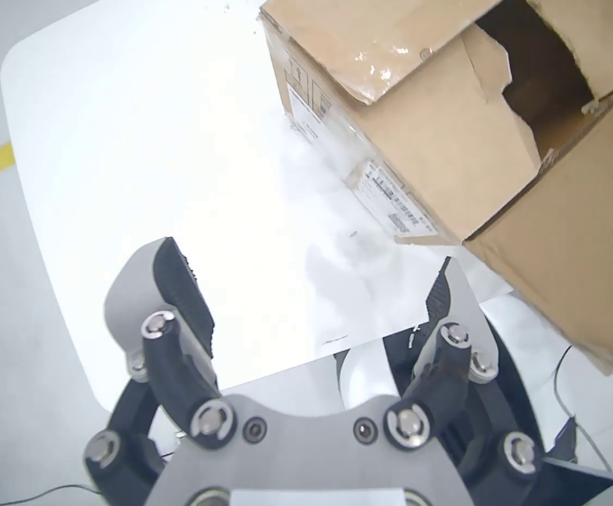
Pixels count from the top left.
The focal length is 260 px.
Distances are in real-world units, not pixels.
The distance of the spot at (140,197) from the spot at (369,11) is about 342 mm.
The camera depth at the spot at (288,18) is 179 mm.
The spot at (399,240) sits 333 mm from the camera.
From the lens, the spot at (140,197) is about 355 mm away.
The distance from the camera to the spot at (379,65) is 182 mm.
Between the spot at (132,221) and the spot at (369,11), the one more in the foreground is the spot at (369,11).
